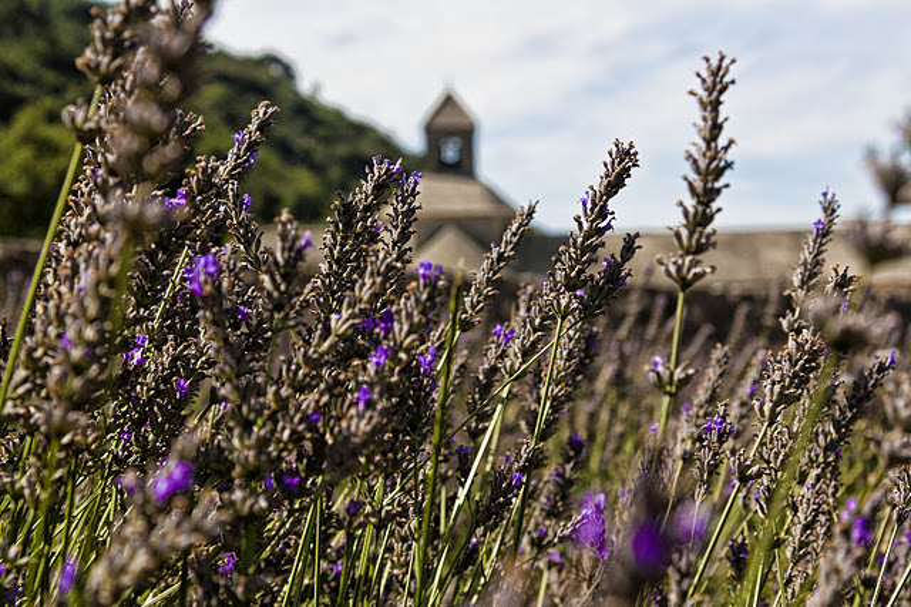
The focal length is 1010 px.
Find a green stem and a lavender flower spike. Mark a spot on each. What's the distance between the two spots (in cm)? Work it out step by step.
Green stem: pixel (535, 442), depth ≈ 47.6 cm
Lavender flower spike: pixel (591, 525), depth ≈ 56.8 cm
Offset in the image plane ≈ 7.0 cm
Depth offset = 56.8 - 47.6 = 9.2 cm
Straight-line distance = sqrt(offset in the image plane^2 + depth offset^2) = sqrt(7.0^2 + 9.2^2) = 11.6 cm
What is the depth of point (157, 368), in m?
0.452
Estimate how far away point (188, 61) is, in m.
0.343
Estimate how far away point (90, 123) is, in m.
0.369
